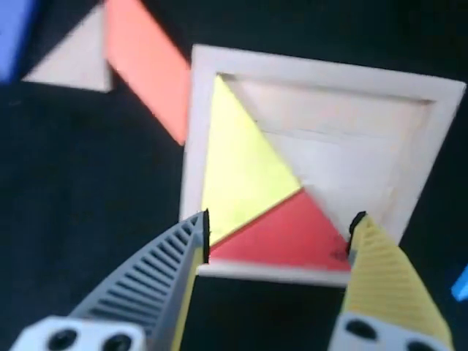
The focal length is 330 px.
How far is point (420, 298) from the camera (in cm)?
8.6
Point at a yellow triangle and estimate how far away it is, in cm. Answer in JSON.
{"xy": [241, 175], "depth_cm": 16.9}
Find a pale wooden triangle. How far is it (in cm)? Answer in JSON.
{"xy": [74, 63], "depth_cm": 14.5}
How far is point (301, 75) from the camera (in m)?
0.148
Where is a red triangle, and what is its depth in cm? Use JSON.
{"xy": [285, 237], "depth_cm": 18.4}
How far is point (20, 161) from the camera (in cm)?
16.9
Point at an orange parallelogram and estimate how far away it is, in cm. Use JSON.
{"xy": [145, 70], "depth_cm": 14.6}
